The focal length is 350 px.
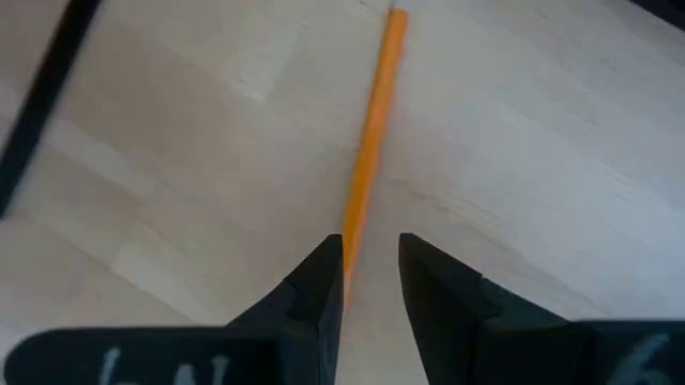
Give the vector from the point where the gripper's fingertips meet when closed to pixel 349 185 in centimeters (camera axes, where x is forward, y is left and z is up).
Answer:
(3.0, 0.6, 2.2)

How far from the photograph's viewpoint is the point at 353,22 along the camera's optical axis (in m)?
0.14

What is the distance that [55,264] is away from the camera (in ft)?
0.50

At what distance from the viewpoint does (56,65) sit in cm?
14.4

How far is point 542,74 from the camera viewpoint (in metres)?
0.13

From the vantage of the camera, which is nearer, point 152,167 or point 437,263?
point 437,263

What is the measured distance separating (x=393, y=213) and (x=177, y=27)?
0.12 meters

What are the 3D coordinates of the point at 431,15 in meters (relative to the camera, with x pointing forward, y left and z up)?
(0.132, -0.035, 0.068)

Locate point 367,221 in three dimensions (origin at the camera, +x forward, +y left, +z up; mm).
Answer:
(139, -11, -11)

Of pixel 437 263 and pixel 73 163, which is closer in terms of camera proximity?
pixel 437 263

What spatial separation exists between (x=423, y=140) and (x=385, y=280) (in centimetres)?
5.8

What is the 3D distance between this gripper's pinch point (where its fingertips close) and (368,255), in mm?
32

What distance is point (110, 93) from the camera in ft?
0.47

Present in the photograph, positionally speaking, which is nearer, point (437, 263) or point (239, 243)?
point (437, 263)

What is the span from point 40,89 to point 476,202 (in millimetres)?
187

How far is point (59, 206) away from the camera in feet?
0.49

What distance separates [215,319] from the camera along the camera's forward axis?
14.8 cm

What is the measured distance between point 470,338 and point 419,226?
78mm

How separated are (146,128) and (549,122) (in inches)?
6.33

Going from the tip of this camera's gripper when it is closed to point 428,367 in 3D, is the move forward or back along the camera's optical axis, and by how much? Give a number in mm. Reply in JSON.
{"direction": "back", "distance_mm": 26}

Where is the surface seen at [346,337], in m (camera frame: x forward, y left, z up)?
(0.144, -0.003, -0.060)

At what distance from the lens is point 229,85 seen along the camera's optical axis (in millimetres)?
140

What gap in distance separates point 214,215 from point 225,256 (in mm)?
18

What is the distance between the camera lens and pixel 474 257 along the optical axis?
13.8cm

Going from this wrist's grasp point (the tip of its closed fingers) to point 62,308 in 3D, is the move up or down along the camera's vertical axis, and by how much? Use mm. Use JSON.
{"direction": "down", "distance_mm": 32}
